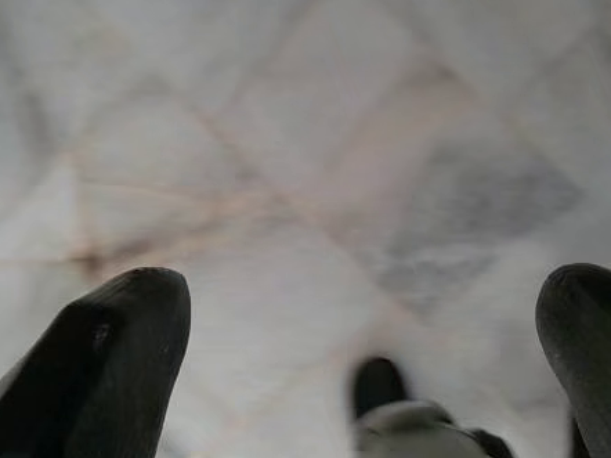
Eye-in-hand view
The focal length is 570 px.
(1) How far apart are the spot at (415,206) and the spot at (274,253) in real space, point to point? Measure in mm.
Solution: Approx. 177 mm
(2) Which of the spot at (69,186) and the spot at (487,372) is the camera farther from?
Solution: The spot at (69,186)
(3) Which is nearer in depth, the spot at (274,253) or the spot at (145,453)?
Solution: The spot at (145,453)
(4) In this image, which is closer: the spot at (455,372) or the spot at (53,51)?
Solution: The spot at (455,372)
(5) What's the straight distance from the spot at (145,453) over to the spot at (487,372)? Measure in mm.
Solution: Approx. 615 mm
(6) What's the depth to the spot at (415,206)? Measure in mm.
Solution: Approx. 666 mm
